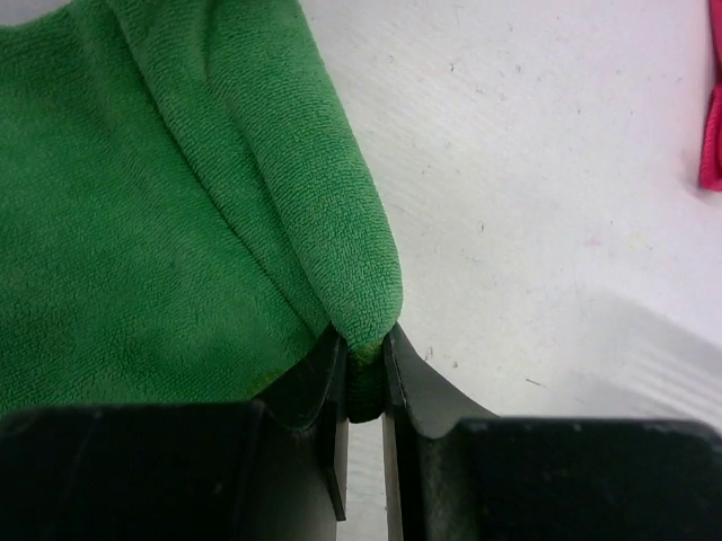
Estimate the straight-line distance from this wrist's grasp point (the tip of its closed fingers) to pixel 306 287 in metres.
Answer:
0.026

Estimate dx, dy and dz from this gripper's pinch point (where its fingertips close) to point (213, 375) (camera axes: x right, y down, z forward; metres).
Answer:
(-0.053, 0.017, 0.006)

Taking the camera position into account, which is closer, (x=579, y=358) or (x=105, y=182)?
(x=105, y=182)

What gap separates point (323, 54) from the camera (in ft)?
0.601

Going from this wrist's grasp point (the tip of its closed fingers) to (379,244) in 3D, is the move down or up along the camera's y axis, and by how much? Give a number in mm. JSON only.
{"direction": "up", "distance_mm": 29}

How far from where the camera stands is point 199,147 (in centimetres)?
14.8

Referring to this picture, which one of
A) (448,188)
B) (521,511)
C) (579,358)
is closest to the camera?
(521,511)

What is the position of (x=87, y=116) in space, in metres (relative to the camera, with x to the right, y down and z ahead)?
(-0.093, -0.053, 0.144)

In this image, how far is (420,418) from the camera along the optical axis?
72 millimetres

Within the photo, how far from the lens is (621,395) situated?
24.7cm

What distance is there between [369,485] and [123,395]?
0.340 ft

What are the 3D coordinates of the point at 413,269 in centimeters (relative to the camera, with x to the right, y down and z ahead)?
(1.9, -0.3, 19.8)

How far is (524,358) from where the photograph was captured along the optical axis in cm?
22.1

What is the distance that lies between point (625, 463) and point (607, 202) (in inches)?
9.82

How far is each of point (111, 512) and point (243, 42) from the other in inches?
5.86

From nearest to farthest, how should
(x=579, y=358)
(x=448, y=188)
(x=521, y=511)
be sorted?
1. (x=521, y=511)
2. (x=448, y=188)
3. (x=579, y=358)

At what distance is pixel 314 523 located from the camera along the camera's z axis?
0.233 feet

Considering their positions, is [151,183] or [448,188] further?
[448,188]

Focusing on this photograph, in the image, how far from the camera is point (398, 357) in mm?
109

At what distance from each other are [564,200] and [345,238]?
0.491 feet

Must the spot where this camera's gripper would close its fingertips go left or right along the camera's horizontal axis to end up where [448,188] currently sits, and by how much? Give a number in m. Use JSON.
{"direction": "right", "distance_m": 0.038}

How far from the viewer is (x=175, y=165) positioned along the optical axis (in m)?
0.151

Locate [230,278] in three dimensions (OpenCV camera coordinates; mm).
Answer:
(-49, 0, 157)

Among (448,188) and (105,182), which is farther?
(448,188)

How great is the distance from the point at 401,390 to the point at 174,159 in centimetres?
11.5

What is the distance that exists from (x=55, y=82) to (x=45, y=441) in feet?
0.496

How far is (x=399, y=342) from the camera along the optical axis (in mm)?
122
